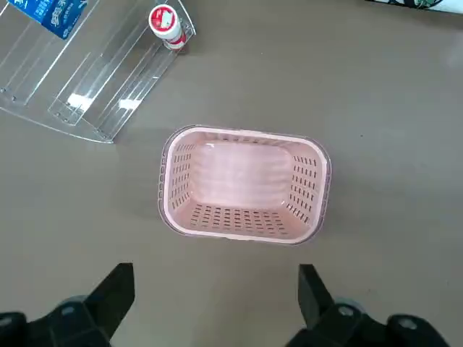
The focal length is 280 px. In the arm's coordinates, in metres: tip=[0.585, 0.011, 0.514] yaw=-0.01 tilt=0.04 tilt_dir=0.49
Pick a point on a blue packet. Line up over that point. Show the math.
Blue packet: pixel (56, 14)
Spot straight below the gripper: (224, 176)
Offset right in the image ≈ -0.232 m
Offset up in the image ≈ 0.254 m
Image right, in the arm's axes = (cos(yaw), sin(yaw)) = (cos(-0.01), sin(-0.01)) = (1.000, -0.010)
Image up, in the arm's axes = (-sin(yaw), cos(yaw)) = (0.010, 1.000)
Move = offset right × image right + offset up × image up = -0.232 × (1.000, -0.010) + 0.254 × (0.010, 1.000) = (-0.229, 0.256) m
Target = tip + move = (0.585, 0.011) + (-0.229, 0.256) = (0.356, 0.267) m
Distance to move = √((-0.229)² + 0.256²) = 0.343 m
Already lined up (within 0.02 m)? 0.343 ≥ 0.02, so no
